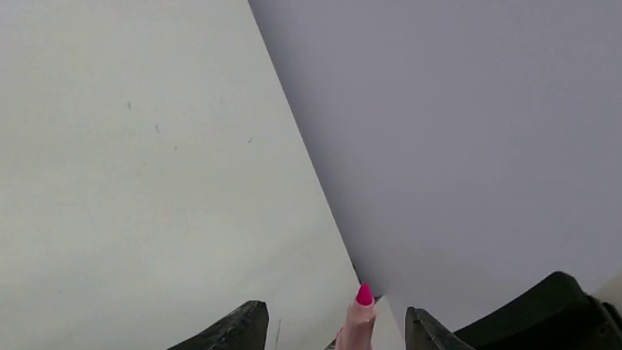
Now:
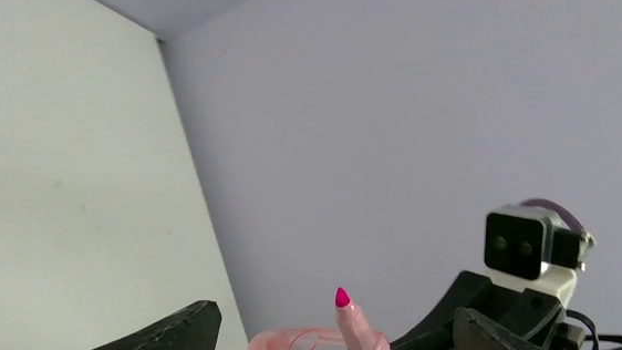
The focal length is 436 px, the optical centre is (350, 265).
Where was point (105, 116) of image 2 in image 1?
[165, 16]
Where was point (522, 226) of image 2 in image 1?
moved
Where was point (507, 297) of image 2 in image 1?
moved
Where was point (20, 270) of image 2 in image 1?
[106, 203]
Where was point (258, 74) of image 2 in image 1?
out of view
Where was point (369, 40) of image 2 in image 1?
out of view
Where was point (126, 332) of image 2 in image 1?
[218, 251]
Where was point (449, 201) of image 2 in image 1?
[577, 67]
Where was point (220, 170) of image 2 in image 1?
[299, 58]
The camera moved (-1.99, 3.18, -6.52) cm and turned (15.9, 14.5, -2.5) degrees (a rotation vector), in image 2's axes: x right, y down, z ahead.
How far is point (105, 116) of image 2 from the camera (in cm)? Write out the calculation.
In image 1: (165, 16)
Lens distortion: small
With the camera's turn undone = (165, 16) rotated by (-15.9, -14.5, 2.5) degrees = (59, 125)
Shift in x = 59 - 105 = -46 px
Pixels from centre = 59 - 350 = -291 px
Depth = (focal length * move right - pixels from centre * move ahead) / shift = (436 * (-1.99) - (-291) * (-6.52)) / (-46) = (-867.64 - 1897.32) / (-46) = -2764.96 / (-46) = 60.1 cm
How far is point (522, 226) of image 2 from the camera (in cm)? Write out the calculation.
In image 1: it moved, so can't triangulate
Depth ~ 26.7 cm
